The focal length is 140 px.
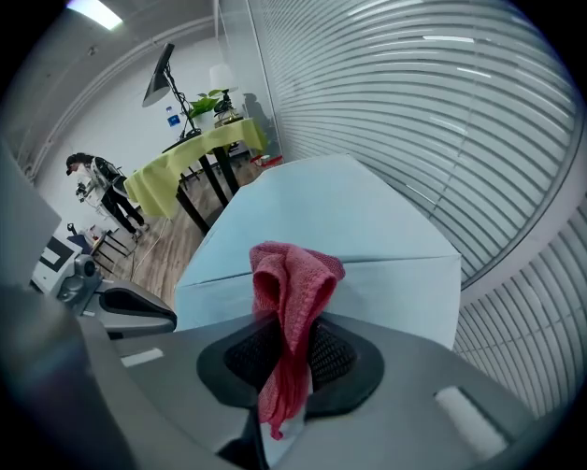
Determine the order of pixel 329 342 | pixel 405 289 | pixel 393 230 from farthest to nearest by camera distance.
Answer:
1. pixel 393 230
2. pixel 405 289
3. pixel 329 342

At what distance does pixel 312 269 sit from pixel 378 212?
0.139 m

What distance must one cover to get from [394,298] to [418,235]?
0.278 feet

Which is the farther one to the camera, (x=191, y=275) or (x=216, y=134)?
(x=216, y=134)

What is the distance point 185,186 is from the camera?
92.55 inches

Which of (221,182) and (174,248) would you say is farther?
(221,182)

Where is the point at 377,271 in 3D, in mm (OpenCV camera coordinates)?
(80, 35, 122)

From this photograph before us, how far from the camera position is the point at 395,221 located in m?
0.152

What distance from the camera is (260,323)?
0.075 meters

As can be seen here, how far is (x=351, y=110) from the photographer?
1.004ft

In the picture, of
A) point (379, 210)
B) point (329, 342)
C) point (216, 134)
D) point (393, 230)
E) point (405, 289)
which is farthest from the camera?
point (216, 134)

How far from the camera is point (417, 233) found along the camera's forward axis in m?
0.137

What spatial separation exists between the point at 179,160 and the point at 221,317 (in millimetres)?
680

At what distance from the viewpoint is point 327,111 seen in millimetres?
390

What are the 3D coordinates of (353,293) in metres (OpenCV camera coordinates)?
(0.055, 0.053, 0.117)

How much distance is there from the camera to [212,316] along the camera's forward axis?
173 mm

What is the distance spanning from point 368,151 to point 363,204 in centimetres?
26.4

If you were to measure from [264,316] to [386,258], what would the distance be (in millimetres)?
123

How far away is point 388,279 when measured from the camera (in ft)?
0.377

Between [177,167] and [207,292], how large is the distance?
615 mm

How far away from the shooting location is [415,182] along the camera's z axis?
0.803 feet

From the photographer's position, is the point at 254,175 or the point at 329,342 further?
the point at 254,175

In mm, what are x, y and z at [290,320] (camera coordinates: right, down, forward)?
(-2, 54, 81)
